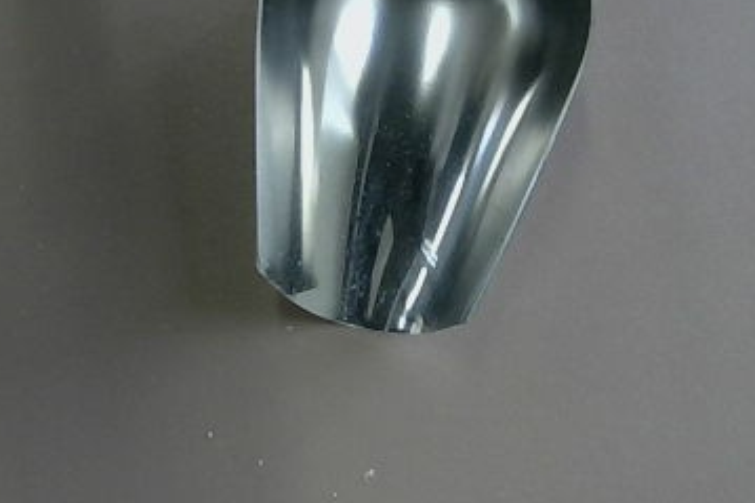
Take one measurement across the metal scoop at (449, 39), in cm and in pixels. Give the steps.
Actual size ≈ 9.5 cm
Endpoints: (259, 39), (585, 39)
Size in pixels = 585 − 259 = 326 px
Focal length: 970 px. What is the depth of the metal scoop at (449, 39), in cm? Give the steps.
Distance = focal length × actual size ÷ size in pixels = 970 × 9.5 ÷ 326 = 28.3 cm
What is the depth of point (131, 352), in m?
0.320
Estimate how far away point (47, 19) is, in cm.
32.2
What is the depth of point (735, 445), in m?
0.317
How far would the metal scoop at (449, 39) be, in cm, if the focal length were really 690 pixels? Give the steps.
Distance = focal length × actual size ÷ size in pixels = 690 × 9.5 ÷ 326 = 20.1 cm
